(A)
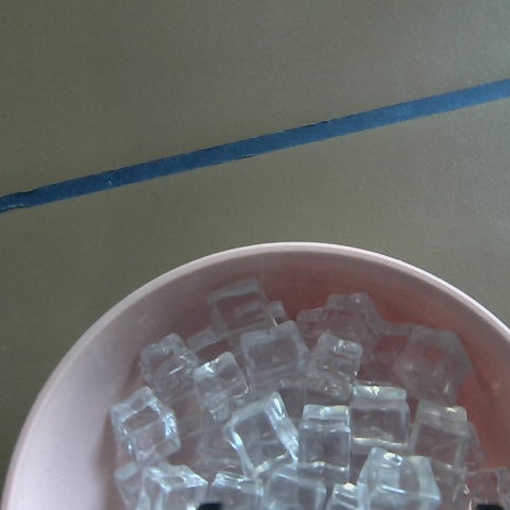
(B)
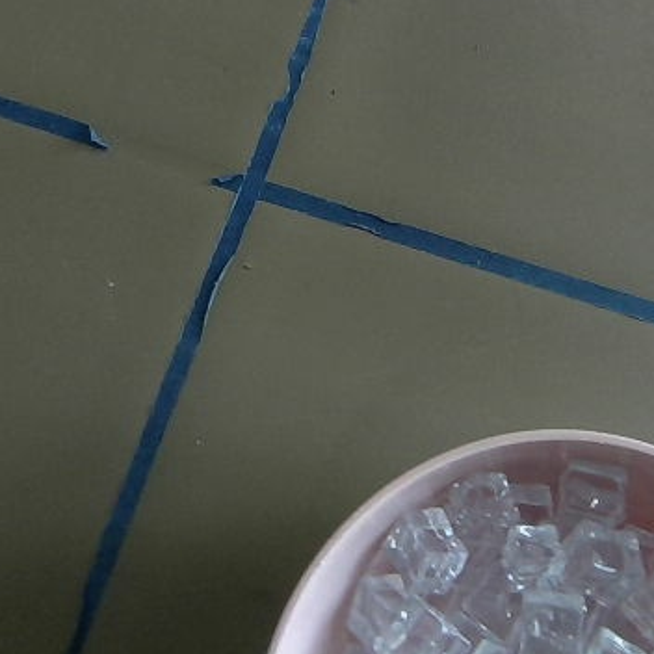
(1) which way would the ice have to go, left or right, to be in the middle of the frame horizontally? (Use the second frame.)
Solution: left
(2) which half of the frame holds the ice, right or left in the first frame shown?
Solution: left
